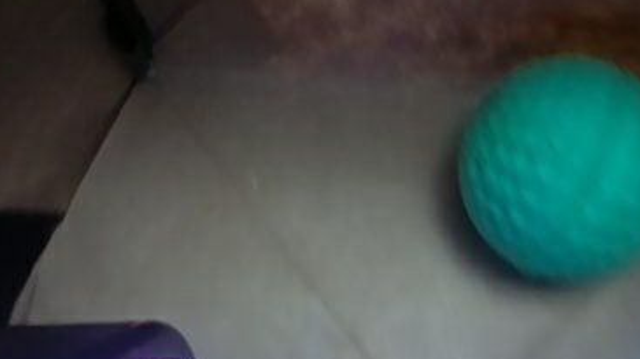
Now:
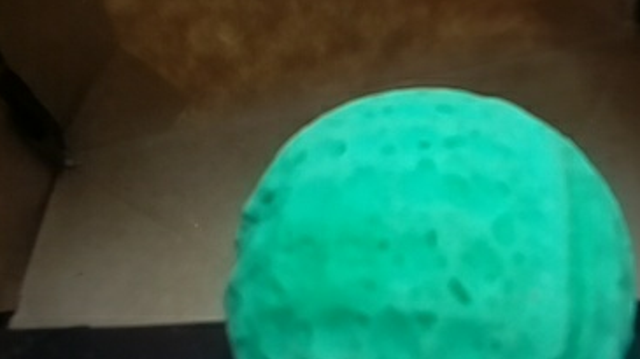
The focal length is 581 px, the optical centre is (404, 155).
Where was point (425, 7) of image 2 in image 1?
[553, 31]
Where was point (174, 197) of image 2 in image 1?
[241, 147]
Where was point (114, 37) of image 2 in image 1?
out of view
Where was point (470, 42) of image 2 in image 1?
hidden
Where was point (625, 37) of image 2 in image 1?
out of view
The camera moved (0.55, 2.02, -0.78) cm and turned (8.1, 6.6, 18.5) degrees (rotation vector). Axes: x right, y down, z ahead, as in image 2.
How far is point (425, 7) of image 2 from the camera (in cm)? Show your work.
In image 1: (553, 31)
Lens distortion: small
Without the rotation = (553, 31) rotated by (-8.1, -6.6, -18.5) degrees = (450, 87)
Parallax in y = 87 - 7 = 80 px
Pixels from centre = 87 - 155 = -68 px
Depth = (focal length × move down - pixels from centre × move ahead) / parallax = (581 × 2.02 - (-68) × (-0.78)) / 80 = (1173.62 - 53.04) / 80 = 1120.58 / 80 = 14.0 cm
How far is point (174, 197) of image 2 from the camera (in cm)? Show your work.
In image 1: (241, 147)
Lens distortion: small
Without the rotation = (241, 147) rotated by (-8.1, -6.6, -18.5) degrees = (184, 296)
Parallax in y = 296 - 197 = 99 px
Pixels from centre = 296 - 155 = 141 px
Depth = (focal length × move down - pixels from centre × move ahead) / parallax = (581 × 2.02 - 141 × (-0.78)) / 99 = (1173.62 - (-109.98)) / 99 = 1283.6 / 99 = 13.0 cm
